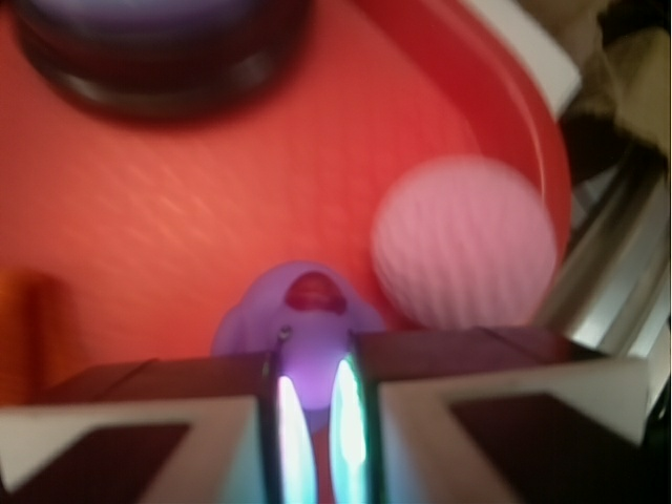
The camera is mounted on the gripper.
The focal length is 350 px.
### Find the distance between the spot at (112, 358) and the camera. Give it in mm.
87 millimeters.

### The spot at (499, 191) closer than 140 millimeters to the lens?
Yes.

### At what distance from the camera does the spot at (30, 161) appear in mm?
88 millimeters.

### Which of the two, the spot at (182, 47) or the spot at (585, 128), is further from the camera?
The spot at (585, 128).

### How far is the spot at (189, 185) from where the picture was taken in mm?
95 millimeters.

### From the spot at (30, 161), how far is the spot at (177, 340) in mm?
64 millimeters.

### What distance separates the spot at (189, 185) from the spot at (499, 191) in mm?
77 millimeters.

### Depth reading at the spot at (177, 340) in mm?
90 millimeters.

